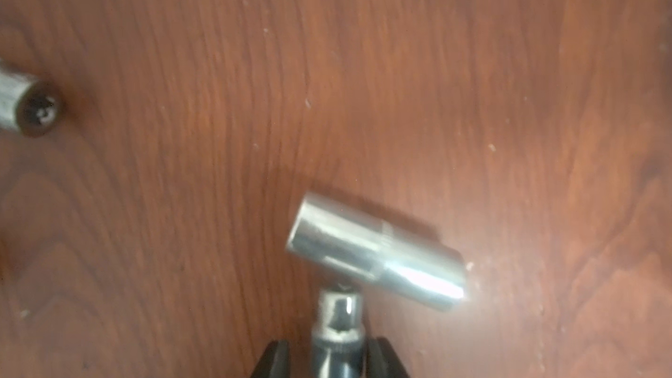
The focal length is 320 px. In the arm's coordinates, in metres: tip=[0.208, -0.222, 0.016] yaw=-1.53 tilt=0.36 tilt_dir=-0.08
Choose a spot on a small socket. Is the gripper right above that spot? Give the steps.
Small socket: at (338, 339)
Going straight down, the gripper lands at: (331, 347)
Error right in the image ~ 0.001 m
Error up in the image ~ 0.004 m
Image right, in the arm's axes = (cos(yaw), sin(yaw)) = (cos(-1.53), sin(-1.53)) = (0.041, -0.999)
Image up, in the arm's axes = (-sin(yaw), cos(yaw)) = (0.999, 0.041)
Move = error right * image right + error up * image up = 0.001 * (0.041, -0.999) + 0.004 * (0.999, 0.041) = (0.004, -0.001) m
Goal = tip + move = (0.208, -0.222) + (0.004, -0.001) = (0.212, -0.223) m
Distance to move = sqrt(0.004**2 + (-0.001)**2) = 0.004 m
Lined up (within 0.02 m)? 0.004 < 0.02, so yes
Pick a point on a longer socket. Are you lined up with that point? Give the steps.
Longer socket: at (374, 256)
Going straight down, the gripper lands at: (331, 347)
Error right in the image ~ 0.011 m
Error up in the image ~ 0.028 m
Image right, in the arm's axes = (cos(yaw), sin(yaw)) = (cos(-1.53), sin(-1.53)) = (0.041, -0.999)
Image up, in the arm's axes = (-sin(yaw), cos(yaw)) = (0.999, 0.041)
Move = error right * image right + error up * image up = 0.011 * (0.041, -0.999) + 0.028 * (0.999, 0.041) = (0.028, -0.010) m
Goal = tip + move = (0.208, -0.222) + (0.028, -0.010) = (0.236, -0.232) m
Distance to move = sqrt(0.028**2 + (-0.010)**2) = 0.030 m
Lined up (within 0.02 m)? 0.030 >= 0.02, so no
